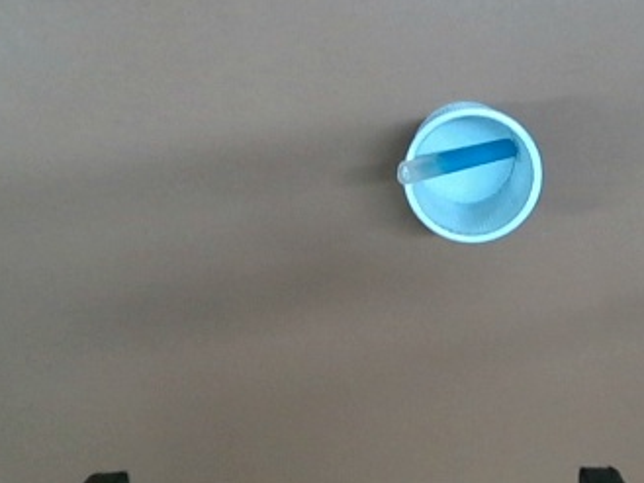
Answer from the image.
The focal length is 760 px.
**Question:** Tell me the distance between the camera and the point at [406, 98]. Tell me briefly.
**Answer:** Somewhere near 22.4 in.

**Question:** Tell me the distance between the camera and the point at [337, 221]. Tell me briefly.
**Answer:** Somewhere near 23.9 in.

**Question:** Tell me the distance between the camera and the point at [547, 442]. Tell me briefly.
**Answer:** Somewhere near 25.1 in.

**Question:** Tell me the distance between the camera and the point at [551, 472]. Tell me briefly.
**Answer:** Somewhere near 25.4 in.

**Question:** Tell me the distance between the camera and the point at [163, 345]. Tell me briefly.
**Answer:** Somewhere near 25.9 in.

